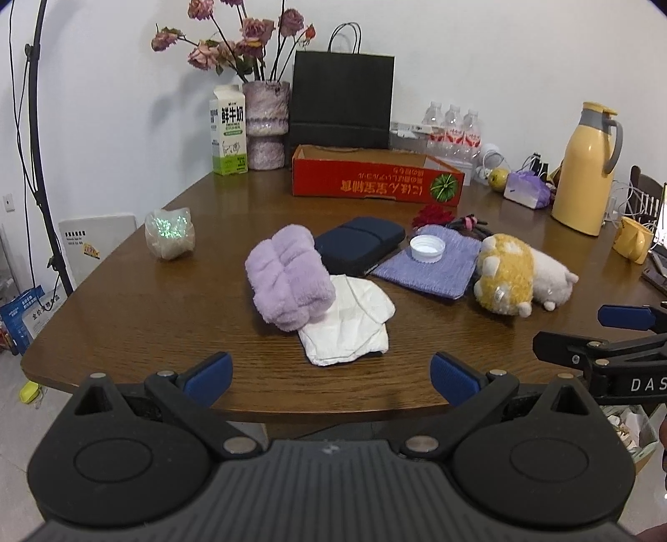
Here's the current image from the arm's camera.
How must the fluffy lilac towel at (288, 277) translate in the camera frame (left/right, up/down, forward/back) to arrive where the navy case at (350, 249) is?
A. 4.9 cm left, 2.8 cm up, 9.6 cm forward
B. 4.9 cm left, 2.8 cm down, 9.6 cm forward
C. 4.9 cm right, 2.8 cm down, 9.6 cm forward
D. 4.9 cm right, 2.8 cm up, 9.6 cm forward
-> D.
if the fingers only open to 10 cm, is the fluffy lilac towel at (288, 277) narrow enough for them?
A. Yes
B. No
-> A.
